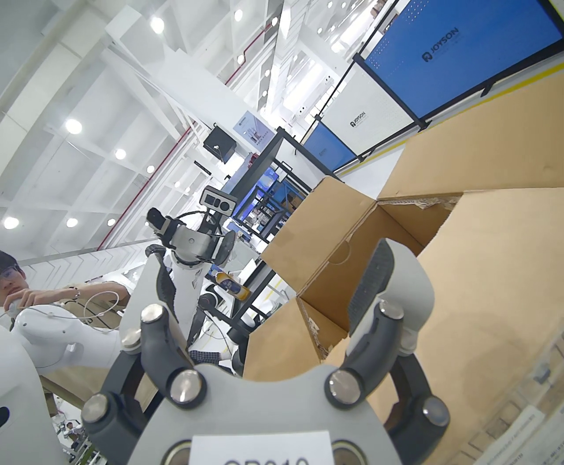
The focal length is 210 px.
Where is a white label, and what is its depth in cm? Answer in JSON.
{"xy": [296, 448], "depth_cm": 4.6}
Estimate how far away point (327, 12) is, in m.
4.531
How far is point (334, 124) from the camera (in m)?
3.508
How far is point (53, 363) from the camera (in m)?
0.413
